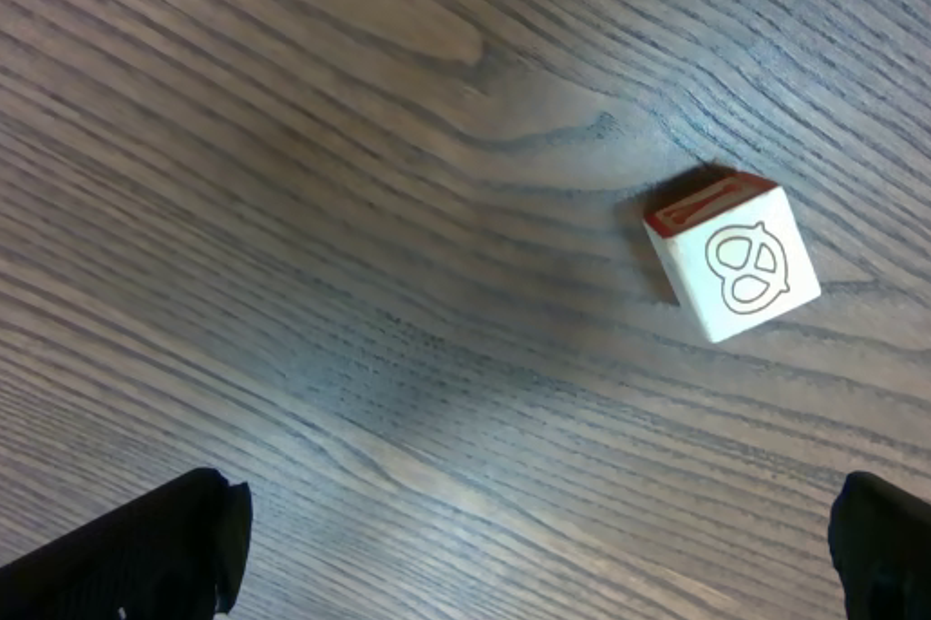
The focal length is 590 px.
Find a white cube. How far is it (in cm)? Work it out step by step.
Pixel: (727, 239)
Edges: (705, 189), (765, 321)
Size in pixels = √((765 − 705)² + (321 − 189)²) = 145 px
Physical size ≈ 3.7 cm
Distance from the camera = focal length × physical size ÷ size in pixels = 590 × 3.7 ÷ 145 = 15.1 cm
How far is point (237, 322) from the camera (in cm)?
17.8
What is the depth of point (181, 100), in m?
0.16
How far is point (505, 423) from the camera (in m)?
0.19
